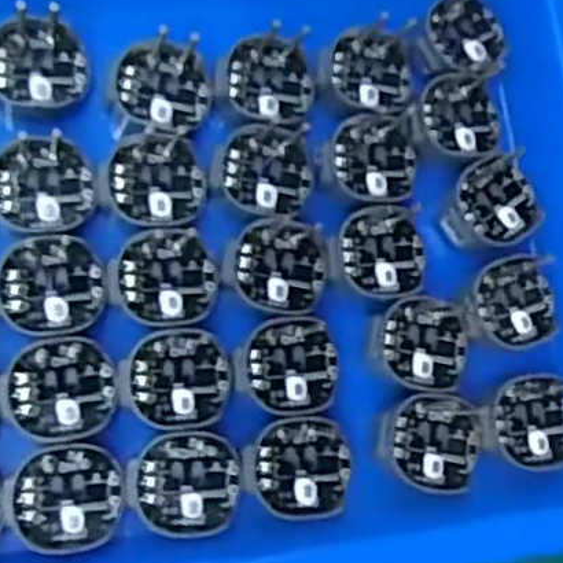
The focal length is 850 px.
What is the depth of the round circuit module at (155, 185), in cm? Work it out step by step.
Opposite edges: (102, 179), (207, 179)
Real size ~ 2.8 cm
Size in the image = 207 - 102 = 105 px
Distance = focal length * real size / size in the image = 850 * 2.8 / 105 = 22.7 cm
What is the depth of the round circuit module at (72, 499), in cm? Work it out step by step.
Opposite edges: (6, 501), (123, 500)
Real size ~ 2.9 cm
Size in the image = sqrt((123 - 6)**2 + (501 - 500)**2) = 117 px
Distance = focal length * real size / size in the image = 850 * 2.9 / 117 = 21.1 cm
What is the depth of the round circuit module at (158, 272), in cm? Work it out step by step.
Opposite edges: (111, 272), (218, 272)
Real size ~ 2.8 cm
Size in the image = 218 - 111 = 107 px
Distance = focal length * real size / size in the image = 850 * 2.8 / 107 = 22.2 cm
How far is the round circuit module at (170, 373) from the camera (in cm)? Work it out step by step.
Opposite edges: (122, 376), (232, 376)
Real size ~ 2.9 cm
Size in the image = 232 - 122 = 110 px
Distance = focal length * real size / size in the image = 850 * 2.9 / 110 = 22.4 cm
